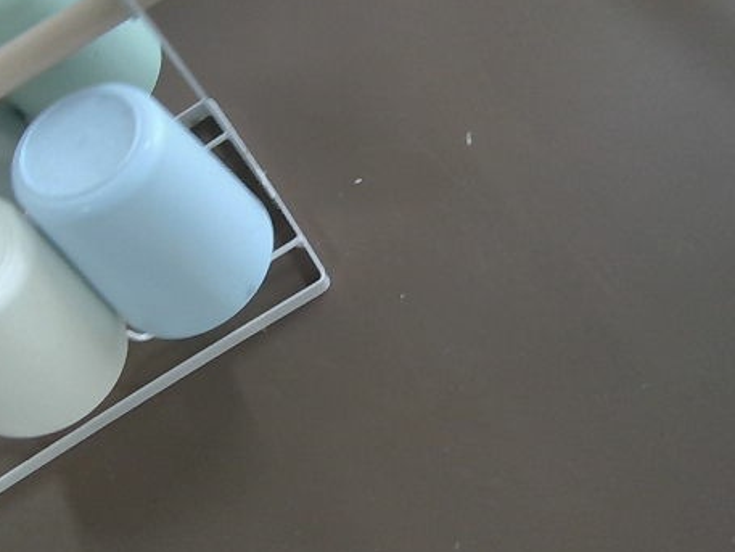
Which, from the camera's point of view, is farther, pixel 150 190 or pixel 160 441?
pixel 160 441

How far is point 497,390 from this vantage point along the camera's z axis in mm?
357

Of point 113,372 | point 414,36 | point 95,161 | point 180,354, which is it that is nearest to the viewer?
point 95,161

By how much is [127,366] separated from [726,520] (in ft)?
0.955

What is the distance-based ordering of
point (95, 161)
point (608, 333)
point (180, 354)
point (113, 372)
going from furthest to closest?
point (180, 354)
point (608, 333)
point (113, 372)
point (95, 161)

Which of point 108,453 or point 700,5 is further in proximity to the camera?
point 700,5

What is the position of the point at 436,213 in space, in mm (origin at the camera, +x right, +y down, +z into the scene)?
(35, -32, 388)

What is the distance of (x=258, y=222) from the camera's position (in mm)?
299

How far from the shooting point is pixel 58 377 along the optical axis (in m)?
0.272

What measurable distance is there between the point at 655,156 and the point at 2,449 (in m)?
0.367

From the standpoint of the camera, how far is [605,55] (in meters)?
0.402

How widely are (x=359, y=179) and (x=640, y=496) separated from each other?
20.4 centimetres

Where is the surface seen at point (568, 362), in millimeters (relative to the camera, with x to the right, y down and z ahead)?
(94, 41, 357)

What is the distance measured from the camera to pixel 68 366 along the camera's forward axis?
10.76 inches

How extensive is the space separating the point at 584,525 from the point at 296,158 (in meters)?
0.232

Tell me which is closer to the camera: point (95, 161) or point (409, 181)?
point (95, 161)

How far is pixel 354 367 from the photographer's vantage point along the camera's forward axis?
37.0 cm

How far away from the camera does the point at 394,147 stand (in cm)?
40.3

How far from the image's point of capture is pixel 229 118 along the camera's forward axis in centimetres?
42.4

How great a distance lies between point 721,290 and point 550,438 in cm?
10.5

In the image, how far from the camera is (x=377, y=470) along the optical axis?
354 mm

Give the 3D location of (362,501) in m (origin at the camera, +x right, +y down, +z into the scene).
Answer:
(-0.002, 0.106, 0.350)

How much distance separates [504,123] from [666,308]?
12.4 centimetres
